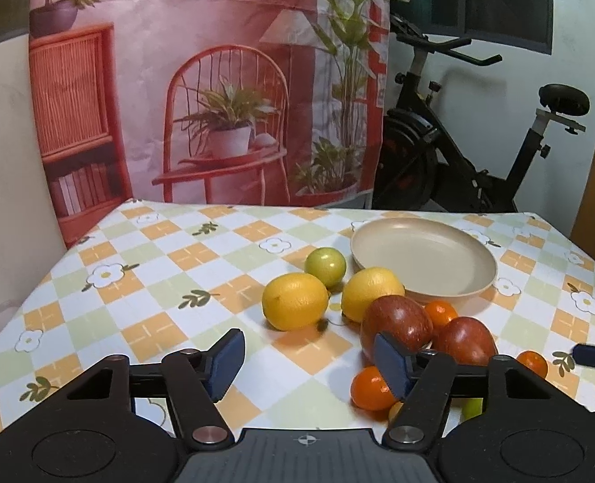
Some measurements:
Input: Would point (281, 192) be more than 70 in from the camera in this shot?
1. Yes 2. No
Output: 2
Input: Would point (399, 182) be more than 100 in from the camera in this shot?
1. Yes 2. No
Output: 2
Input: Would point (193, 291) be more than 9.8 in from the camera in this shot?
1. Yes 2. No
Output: 1
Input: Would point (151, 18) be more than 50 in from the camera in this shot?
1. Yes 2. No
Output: 2
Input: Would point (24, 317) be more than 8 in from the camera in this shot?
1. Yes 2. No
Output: 1
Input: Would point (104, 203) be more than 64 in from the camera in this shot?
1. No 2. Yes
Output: 1
